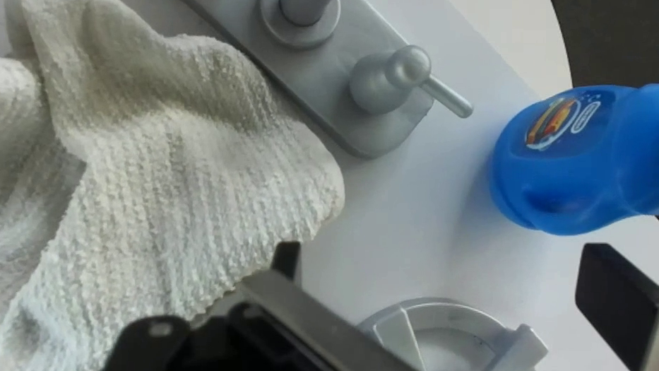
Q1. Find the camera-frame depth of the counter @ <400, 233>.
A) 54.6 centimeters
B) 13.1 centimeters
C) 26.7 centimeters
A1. C

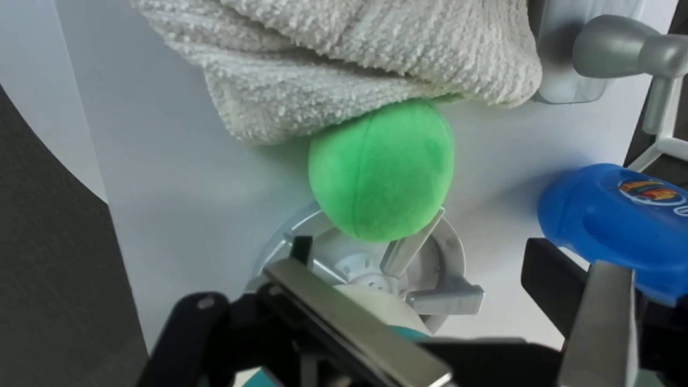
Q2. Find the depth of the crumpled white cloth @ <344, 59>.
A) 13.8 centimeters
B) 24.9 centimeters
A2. A

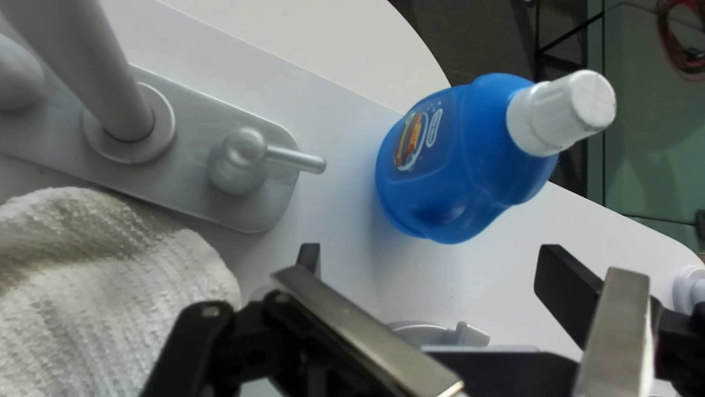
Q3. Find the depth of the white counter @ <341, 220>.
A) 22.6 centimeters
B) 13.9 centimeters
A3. A

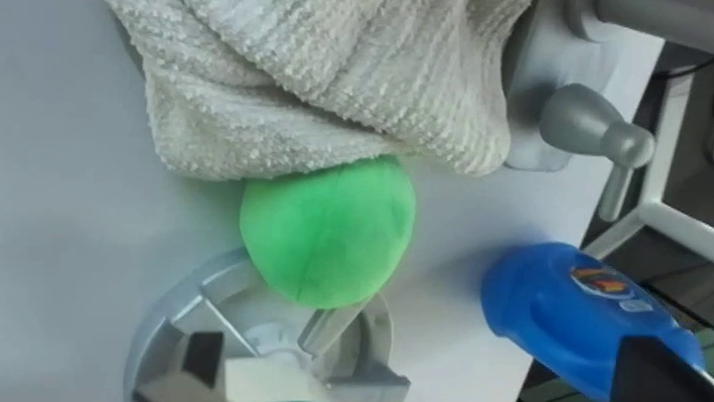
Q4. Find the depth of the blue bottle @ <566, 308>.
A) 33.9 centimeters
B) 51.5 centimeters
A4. A

